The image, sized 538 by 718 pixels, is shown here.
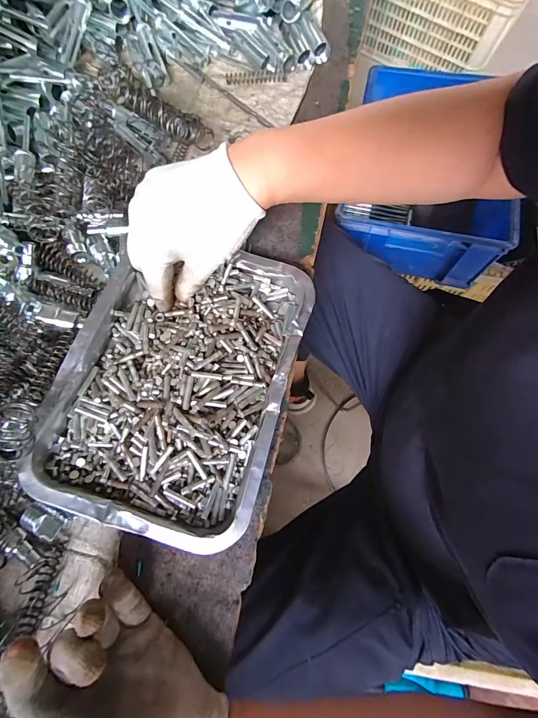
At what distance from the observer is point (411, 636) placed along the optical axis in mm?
364

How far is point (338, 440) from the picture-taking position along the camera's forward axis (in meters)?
0.87

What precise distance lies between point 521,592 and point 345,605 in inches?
8.74

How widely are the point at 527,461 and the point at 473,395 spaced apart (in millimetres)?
58

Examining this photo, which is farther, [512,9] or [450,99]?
[512,9]

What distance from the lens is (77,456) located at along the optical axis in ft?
0.91

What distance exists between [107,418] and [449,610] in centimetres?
37.5

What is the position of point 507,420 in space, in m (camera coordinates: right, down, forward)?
(0.149, 0.038, 0.219)

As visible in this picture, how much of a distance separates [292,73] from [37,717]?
0.64 m

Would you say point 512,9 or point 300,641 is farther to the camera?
point 512,9

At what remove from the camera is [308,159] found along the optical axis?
0.23 metres

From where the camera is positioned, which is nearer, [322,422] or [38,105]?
[38,105]

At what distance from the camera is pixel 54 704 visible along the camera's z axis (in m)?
0.20

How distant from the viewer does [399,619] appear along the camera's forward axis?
0.37 metres

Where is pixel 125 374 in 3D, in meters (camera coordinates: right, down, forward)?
(-0.123, 0.013, 0.288)

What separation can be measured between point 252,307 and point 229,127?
244 millimetres

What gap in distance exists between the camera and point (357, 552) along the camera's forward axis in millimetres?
402

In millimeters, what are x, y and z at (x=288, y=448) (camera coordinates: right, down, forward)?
(45, 218, 845)

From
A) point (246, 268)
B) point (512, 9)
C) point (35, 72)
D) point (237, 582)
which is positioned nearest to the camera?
point (237, 582)

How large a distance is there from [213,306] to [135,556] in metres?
0.21

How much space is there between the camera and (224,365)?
0.969 ft

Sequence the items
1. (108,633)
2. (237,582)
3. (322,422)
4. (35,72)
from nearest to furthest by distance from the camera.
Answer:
(108,633) < (237,582) < (35,72) < (322,422)

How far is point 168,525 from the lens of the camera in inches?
10.14
